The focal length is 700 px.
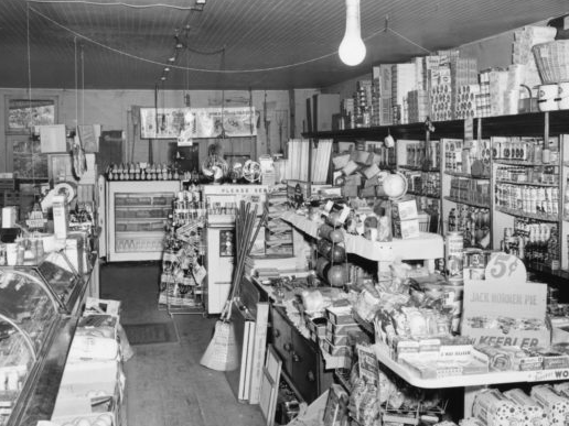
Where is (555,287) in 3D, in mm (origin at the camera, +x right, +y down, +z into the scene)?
(2457, 680, 6340)

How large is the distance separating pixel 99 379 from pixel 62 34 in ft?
15.3

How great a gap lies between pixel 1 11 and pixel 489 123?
4.97m

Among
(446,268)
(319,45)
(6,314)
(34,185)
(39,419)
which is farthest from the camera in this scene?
(34,185)

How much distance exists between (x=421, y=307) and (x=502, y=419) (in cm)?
87

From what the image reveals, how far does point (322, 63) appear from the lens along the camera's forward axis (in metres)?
11.1

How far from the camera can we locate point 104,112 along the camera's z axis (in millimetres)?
15767

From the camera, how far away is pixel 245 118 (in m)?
14.2

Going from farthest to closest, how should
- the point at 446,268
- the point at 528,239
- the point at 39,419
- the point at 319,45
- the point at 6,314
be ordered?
1. the point at 319,45
2. the point at 528,239
3. the point at 446,268
4. the point at 6,314
5. the point at 39,419

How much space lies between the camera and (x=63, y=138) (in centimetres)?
1239

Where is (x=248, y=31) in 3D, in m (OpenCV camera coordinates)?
(-0.41, -2.09, 8.02)

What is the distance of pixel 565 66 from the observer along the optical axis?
6.22m

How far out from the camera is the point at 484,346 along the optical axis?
348 cm

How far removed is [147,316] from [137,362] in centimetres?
213

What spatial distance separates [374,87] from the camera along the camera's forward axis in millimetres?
10484

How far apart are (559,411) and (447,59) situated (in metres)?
5.93

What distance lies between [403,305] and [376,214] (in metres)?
1.19

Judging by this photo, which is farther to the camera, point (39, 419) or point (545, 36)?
point (545, 36)

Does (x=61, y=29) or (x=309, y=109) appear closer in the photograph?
(x=61, y=29)

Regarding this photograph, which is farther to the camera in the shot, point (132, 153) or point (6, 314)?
point (132, 153)

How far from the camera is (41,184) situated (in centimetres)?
1446

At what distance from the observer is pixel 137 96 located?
15.9m

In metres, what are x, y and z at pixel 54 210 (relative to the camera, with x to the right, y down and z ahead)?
(-2.11, -0.02, 6.45)
